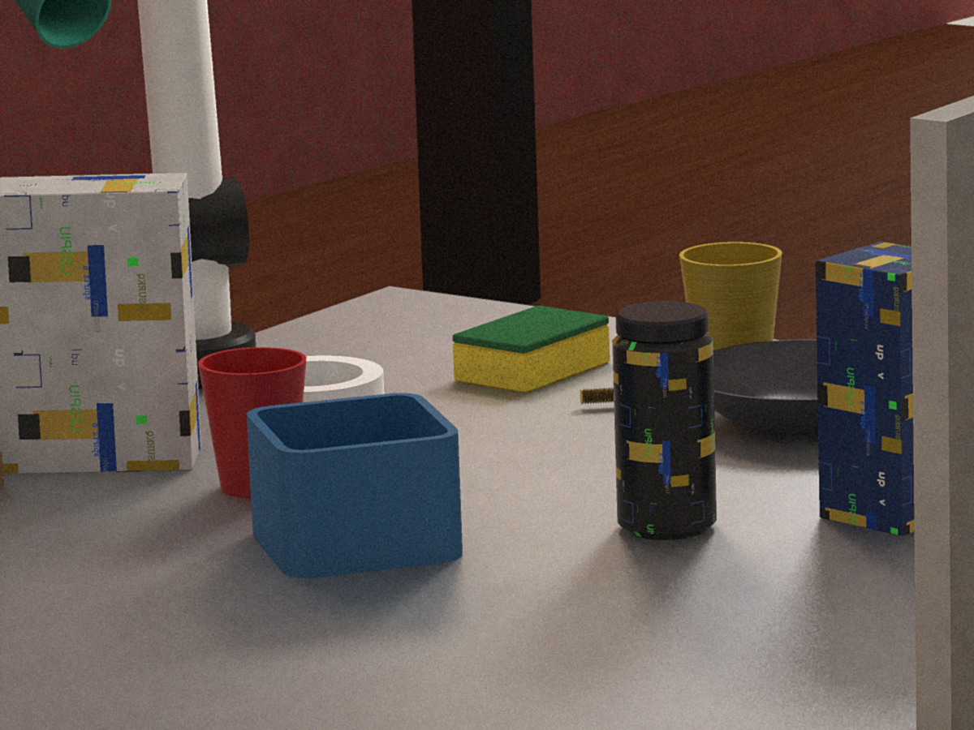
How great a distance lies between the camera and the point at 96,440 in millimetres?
3184

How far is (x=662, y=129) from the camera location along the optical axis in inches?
288.77

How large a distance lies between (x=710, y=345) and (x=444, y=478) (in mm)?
199

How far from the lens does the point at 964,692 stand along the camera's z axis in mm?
2219

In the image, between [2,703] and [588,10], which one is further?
[588,10]

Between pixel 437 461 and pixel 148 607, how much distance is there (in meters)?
0.215

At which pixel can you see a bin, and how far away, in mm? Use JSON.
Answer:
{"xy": [355, 485], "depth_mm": 2919}

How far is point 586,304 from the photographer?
6188 mm

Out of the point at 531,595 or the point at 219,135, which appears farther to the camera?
the point at 219,135

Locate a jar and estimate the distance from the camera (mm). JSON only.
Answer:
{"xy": [664, 420], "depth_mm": 2955}

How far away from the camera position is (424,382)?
3404 millimetres

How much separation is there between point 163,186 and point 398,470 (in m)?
0.343

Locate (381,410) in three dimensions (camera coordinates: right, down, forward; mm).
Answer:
(-72, 31, 3037)

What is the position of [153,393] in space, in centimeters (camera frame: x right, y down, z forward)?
(-23.7, 2.0, 317.3)

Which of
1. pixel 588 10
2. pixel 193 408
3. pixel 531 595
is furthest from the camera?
pixel 588 10

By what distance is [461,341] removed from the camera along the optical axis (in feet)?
11.114

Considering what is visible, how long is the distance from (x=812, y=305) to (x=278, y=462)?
327.7cm

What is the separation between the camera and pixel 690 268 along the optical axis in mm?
3334

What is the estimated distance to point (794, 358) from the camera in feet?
10.923
